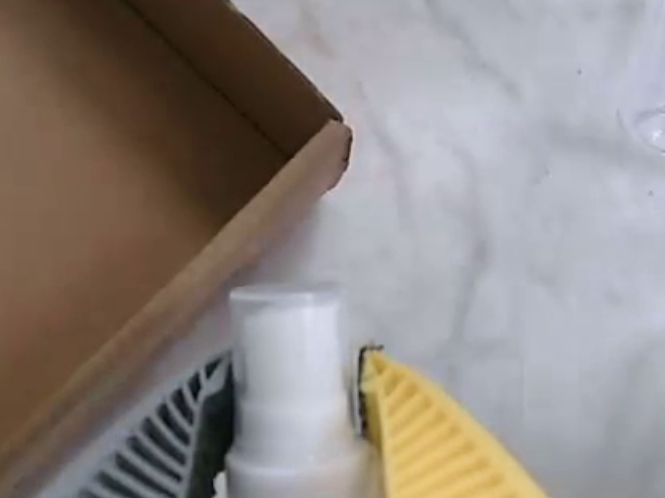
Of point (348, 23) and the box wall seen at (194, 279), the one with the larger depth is point (348, 23).
